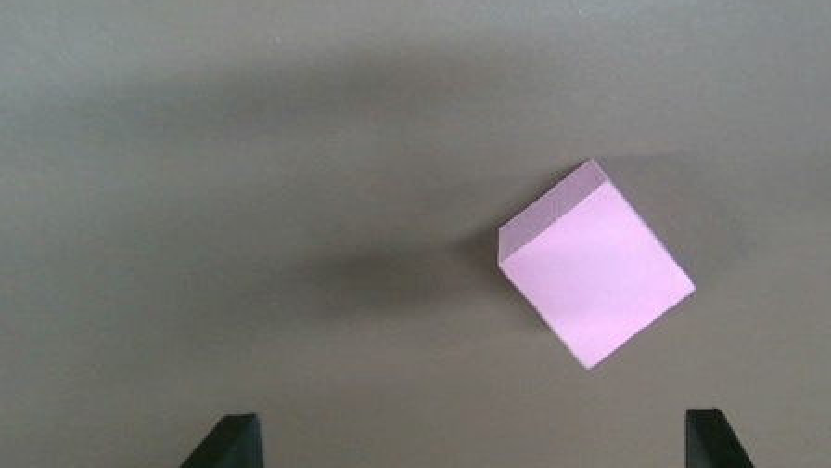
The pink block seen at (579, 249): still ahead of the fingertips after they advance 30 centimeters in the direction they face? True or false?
false
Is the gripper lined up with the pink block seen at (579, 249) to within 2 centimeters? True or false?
false
